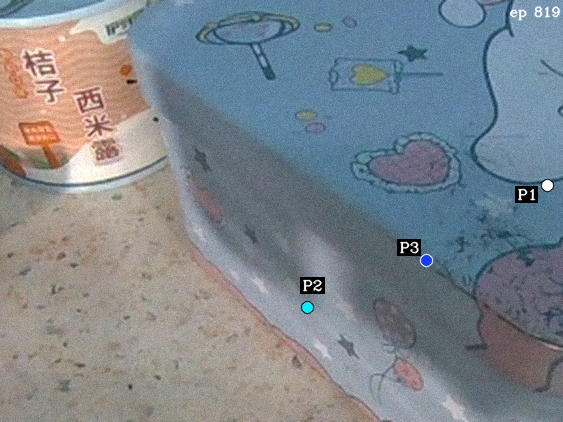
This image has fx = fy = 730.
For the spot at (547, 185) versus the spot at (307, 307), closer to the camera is the spot at (547, 185).
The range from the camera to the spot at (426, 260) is twelve centimetres.
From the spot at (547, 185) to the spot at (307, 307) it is six centimetres.
